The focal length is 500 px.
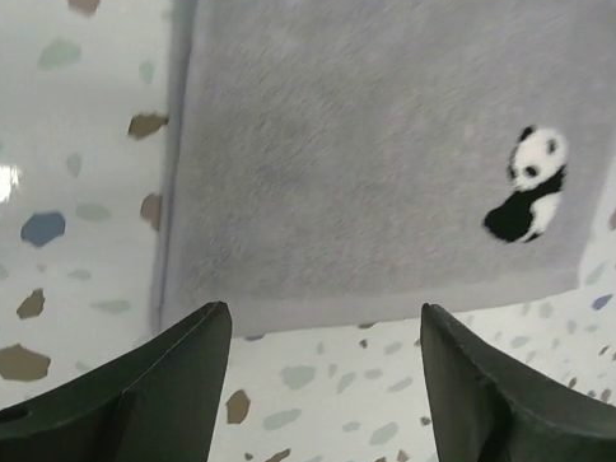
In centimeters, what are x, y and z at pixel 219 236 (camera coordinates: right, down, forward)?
(-3.7, 0.2, 21.7)

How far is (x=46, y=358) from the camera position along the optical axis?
0.208m

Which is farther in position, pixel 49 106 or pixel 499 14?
pixel 499 14

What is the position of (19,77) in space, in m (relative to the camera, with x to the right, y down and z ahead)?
(-0.095, -0.051, 0.172)

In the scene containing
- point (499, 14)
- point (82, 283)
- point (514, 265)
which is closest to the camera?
point (82, 283)

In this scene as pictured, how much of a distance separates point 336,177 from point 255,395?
4.62 inches

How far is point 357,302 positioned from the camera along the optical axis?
25.7 cm

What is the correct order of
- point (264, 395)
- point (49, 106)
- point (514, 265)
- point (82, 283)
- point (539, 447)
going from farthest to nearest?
point (514, 265) → point (264, 395) → point (82, 283) → point (49, 106) → point (539, 447)

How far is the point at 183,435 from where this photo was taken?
10.9 centimetres

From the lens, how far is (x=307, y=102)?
0.690ft

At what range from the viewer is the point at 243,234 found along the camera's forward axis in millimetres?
220

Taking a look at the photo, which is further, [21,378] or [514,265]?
[514,265]

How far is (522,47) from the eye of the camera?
239 millimetres

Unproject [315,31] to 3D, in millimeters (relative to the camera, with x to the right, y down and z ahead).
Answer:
(3, -81, 201)

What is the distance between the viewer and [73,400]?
81 mm

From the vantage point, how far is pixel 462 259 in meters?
0.273

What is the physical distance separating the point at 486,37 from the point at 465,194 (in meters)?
0.078

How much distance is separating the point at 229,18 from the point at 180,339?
0.128m

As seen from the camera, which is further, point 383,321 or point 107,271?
point 383,321

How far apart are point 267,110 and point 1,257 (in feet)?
0.371

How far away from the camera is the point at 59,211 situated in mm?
191

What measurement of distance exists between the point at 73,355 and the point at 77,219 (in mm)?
59

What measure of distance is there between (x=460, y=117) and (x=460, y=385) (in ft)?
0.570
